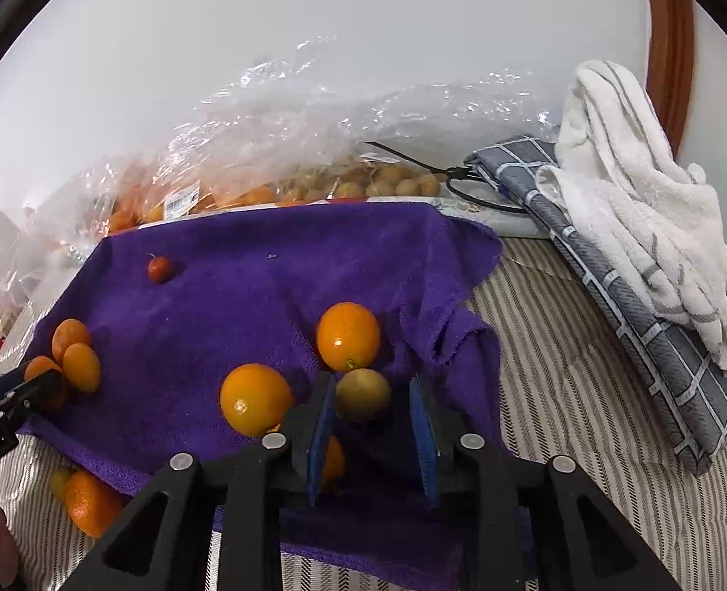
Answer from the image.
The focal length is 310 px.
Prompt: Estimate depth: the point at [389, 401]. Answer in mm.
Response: It's about 127 millimeters away.

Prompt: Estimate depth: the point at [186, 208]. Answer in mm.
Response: It's about 284 millimeters away.

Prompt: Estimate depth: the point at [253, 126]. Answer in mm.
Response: It's about 280 millimeters away.

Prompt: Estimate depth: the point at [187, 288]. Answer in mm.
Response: It's about 215 millimeters away.

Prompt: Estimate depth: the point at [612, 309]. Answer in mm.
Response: It's about 144 millimeters away.

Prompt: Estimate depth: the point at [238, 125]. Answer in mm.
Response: It's about 281 millimeters away.

